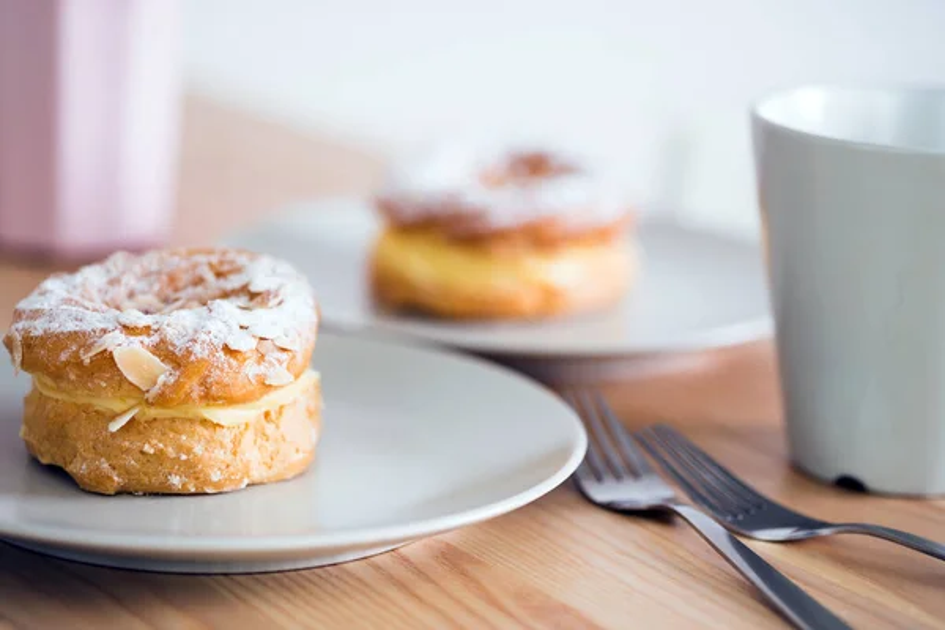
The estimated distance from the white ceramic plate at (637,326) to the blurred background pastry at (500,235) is 2.1 inches.
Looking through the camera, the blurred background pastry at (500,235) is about 25.9 inches away.
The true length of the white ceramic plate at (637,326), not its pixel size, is 7.3 inches.
